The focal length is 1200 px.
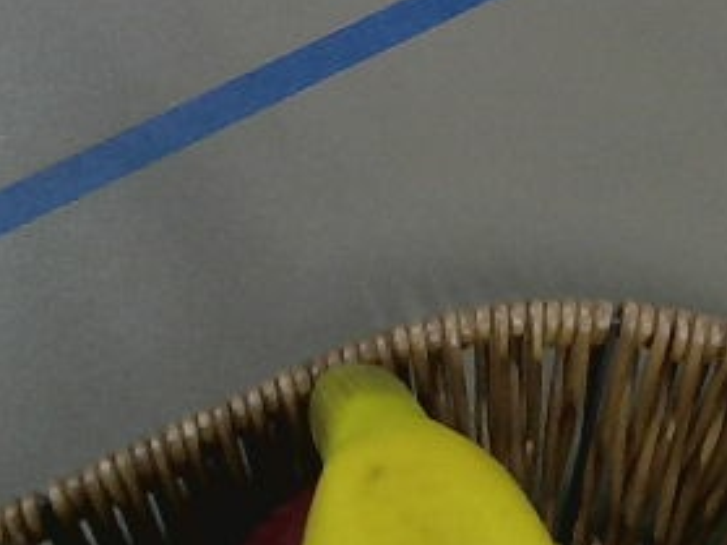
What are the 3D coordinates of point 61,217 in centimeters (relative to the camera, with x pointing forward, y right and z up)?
(26.8, -6.8, 1.2)

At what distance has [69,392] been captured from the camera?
25.5 centimetres

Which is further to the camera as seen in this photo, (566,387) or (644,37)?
(644,37)

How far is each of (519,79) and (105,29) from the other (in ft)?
0.326

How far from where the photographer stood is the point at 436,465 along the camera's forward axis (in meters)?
0.158

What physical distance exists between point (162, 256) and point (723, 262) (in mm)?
126

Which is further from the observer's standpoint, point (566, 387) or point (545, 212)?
point (545, 212)

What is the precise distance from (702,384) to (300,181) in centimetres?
10.0

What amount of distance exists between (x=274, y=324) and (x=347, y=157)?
1.71 inches

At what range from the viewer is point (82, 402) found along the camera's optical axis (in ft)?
0.835

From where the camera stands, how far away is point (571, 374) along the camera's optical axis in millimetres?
224

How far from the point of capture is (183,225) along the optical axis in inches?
10.58

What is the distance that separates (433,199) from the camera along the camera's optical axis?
27.4cm

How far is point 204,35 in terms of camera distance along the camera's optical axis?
0.285m

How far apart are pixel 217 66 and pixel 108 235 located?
0.049 metres

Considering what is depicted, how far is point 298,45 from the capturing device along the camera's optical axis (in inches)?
11.23

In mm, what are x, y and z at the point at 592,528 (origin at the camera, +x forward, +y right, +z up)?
(240, 45, -50)

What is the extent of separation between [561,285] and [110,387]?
10.1 centimetres

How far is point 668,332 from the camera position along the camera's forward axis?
219mm

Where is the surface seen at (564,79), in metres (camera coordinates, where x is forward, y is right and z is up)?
(0.286, 0.048, 0.046)
